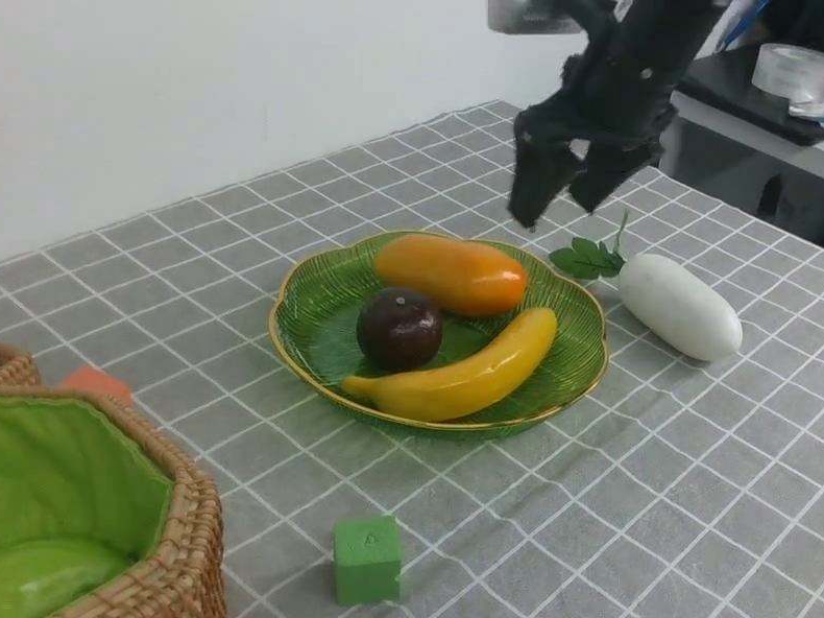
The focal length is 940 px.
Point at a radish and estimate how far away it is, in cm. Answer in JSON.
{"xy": [672, 301], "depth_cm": 76.0}
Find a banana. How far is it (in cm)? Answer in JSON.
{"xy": [435, 395], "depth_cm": 62.3}
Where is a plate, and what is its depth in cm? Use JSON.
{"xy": [329, 288], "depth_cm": 72.6}
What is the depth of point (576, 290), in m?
0.741
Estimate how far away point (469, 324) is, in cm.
74.3
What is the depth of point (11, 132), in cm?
68.8
